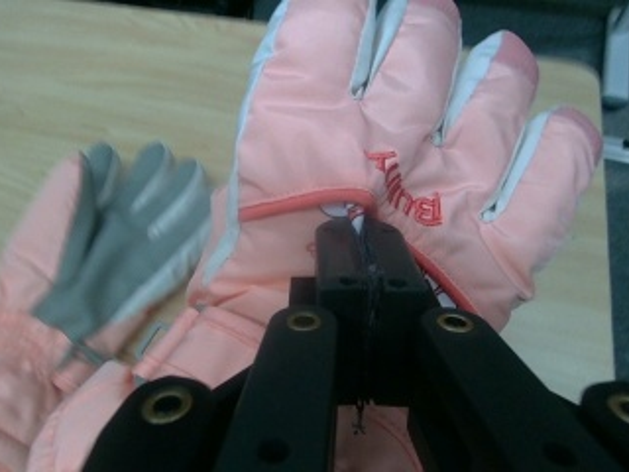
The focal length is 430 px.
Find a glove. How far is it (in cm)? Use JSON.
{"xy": [103, 250], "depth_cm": 24.7}
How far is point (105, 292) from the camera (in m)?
0.237
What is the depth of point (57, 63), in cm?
43.3
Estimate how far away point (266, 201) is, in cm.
12.1
